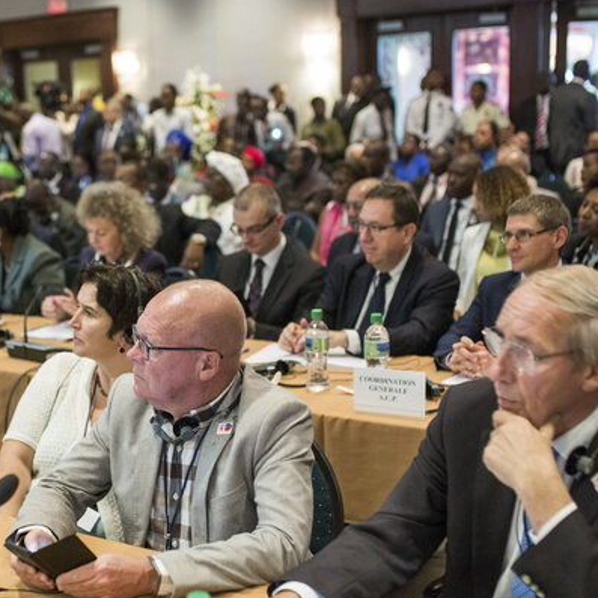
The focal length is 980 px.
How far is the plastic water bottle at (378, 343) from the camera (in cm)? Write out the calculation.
Opposite edges: (376, 311), (376, 368)
Actual span ≈ 22.1 cm
Span in the image = 368 − 311 = 57 px
Depth = focal length × actual span ÷ span in the image = 980 × 22.1 ÷ 57 = 380.0 cm
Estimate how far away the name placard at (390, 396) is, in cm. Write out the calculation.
Opposite edges: (353, 389), (426, 395)
Actual span ≈ 24.0 cm
Span in the image = √((426 − 353)² + (395 − 389)²) = 73 px
Depth = focal length × actual span ÷ span in the image = 980 × 24.0 ÷ 73 = 322.2 cm
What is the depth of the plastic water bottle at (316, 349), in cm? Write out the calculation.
Opposite edges: (316, 308), (316, 392)
Actual span ≈ 32.1 cm
Span in the image = 392 − 308 = 84 px
Depth = focal length × actual span ÷ span in the image = 980 × 32.1 ÷ 84 = 374.5 cm
